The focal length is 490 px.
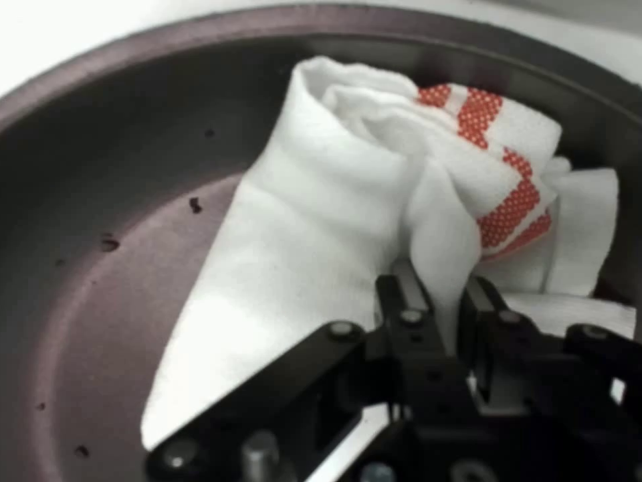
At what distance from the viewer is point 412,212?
156mm

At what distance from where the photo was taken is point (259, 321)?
168 mm

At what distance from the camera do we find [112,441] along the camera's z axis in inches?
8.45

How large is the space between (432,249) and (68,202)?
0.128 m

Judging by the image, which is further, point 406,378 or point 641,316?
point 641,316

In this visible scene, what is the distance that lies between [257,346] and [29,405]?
0.114 m

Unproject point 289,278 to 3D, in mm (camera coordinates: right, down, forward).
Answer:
(-10, 13, 166)

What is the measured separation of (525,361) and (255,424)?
5.8 centimetres

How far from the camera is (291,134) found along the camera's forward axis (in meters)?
0.160

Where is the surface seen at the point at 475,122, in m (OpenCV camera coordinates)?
(0.050, -0.038, 0.156)

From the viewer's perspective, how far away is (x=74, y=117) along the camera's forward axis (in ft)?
0.496

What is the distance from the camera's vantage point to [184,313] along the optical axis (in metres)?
0.176

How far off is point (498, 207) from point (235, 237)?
89mm

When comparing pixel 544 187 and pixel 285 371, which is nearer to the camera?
pixel 285 371

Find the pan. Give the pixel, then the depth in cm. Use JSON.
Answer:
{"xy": [98, 375], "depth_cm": 20.7}

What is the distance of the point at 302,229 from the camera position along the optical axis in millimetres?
167

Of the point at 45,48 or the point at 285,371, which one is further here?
the point at 45,48

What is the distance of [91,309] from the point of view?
200 millimetres
